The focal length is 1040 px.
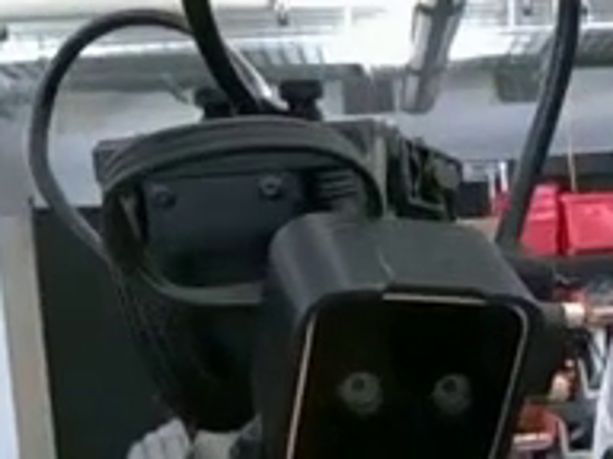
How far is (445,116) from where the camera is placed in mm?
5069

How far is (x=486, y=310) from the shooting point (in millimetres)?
193

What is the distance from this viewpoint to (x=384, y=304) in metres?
0.19

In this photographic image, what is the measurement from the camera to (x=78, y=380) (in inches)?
163.21

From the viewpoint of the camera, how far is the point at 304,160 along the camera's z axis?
0.819ft

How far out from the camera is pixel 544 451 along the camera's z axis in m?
2.12

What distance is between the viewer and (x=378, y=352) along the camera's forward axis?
19.3 centimetres

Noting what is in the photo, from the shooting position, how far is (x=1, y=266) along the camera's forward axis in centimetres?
548.9

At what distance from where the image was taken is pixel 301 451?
198 mm
